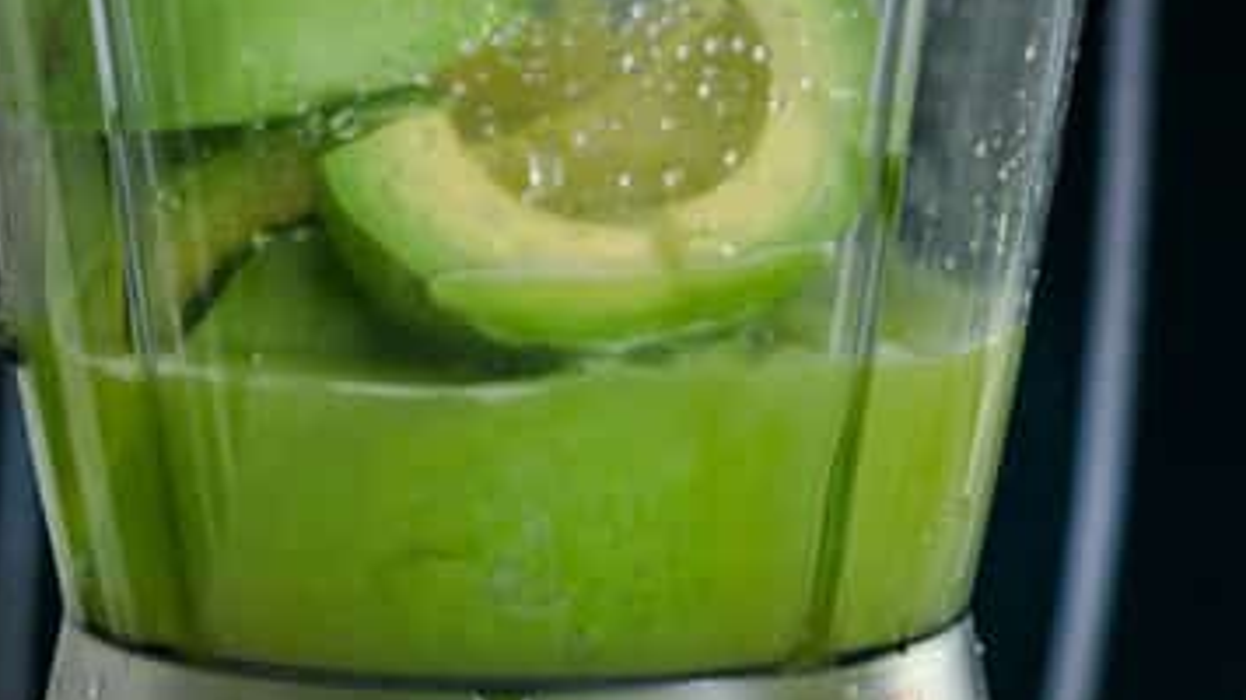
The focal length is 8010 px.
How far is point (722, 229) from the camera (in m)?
0.870
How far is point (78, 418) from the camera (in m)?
0.913
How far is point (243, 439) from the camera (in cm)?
88.5
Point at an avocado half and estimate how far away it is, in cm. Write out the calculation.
Pixel: (642, 257)
Endpoints: (362, 285), (866, 117)
Apparent span = sqrt((866 - 362)^2 + (285 - 117)^2) = 531 px
True span ≈ 5.7 cm
Distance = focal length * true span / apparent span = 8010 * 5.7 / 531 = 86.0 cm
